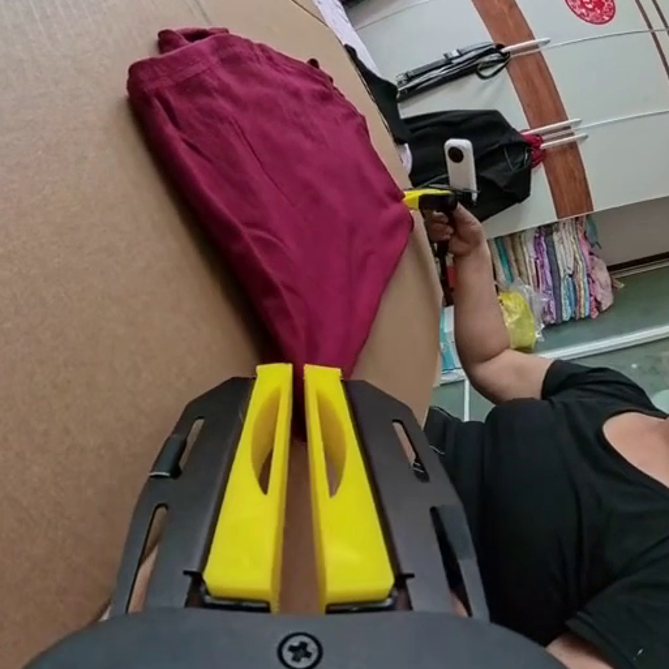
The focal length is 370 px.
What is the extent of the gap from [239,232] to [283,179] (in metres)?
0.139

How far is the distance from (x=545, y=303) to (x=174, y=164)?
11.194 ft

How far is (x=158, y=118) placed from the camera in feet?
0.699

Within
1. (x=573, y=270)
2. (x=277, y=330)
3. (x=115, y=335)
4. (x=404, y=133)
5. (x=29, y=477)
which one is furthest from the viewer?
(x=573, y=270)

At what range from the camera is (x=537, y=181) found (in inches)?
100.14

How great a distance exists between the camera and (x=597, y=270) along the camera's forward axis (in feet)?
9.365

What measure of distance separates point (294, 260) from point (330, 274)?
0.075 meters

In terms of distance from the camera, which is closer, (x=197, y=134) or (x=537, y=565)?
(x=197, y=134)

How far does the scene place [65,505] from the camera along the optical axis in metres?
0.121

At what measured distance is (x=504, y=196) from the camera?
251.1 centimetres

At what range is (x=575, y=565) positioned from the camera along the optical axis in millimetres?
385

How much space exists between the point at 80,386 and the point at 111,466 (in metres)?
0.042

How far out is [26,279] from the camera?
0.130 metres

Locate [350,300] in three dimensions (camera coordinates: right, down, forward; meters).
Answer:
(0.018, -0.039, 0.423)

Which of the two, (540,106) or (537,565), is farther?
(540,106)

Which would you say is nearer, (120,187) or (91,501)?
(91,501)

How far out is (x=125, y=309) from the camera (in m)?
0.179

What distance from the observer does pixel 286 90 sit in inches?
17.21

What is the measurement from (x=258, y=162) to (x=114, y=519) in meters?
0.309

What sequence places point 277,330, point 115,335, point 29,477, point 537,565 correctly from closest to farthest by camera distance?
point 29,477 → point 115,335 → point 277,330 → point 537,565

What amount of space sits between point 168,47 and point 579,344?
3315 mm

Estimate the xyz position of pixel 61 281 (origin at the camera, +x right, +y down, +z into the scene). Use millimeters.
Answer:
(-132, -29, 148)

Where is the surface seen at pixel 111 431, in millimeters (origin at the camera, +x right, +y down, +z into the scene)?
(-108, 46, 154)
